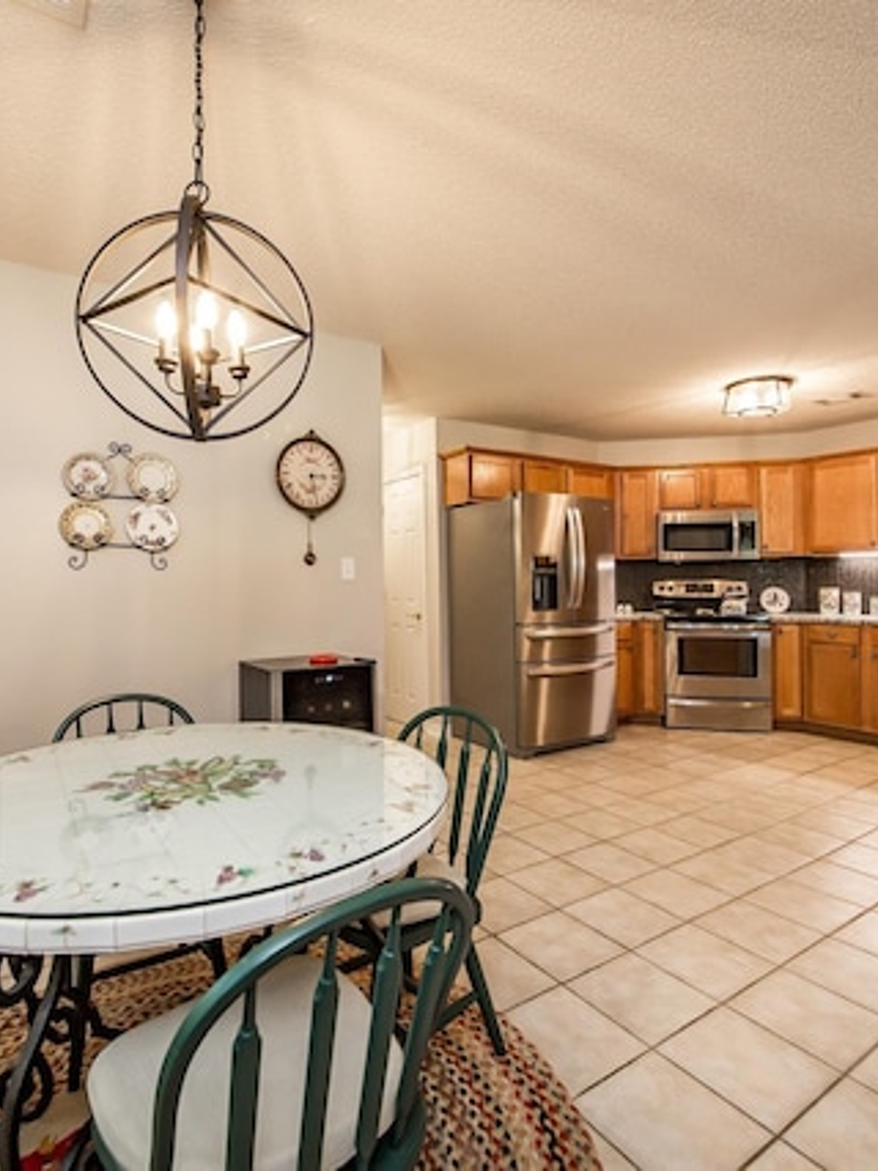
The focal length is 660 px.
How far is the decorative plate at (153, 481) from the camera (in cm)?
285.7
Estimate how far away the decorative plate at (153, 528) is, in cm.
286.3
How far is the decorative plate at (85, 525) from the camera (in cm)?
272.1
